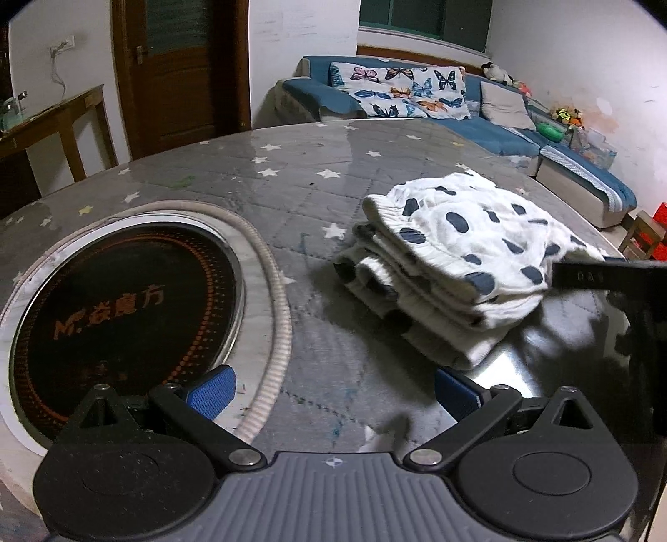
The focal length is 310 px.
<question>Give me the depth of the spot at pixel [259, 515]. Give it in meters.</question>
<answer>0.045 meters</answer>
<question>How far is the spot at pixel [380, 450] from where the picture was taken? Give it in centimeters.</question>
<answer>14.9 centimeters</answer>
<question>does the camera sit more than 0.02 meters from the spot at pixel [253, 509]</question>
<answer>Yes</answer>
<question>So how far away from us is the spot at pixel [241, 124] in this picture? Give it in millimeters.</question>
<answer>1829 millimeters</answer>
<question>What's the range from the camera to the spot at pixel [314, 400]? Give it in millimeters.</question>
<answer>167 millimeters</answer>
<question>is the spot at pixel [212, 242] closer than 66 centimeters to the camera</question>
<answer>Yes</answer>
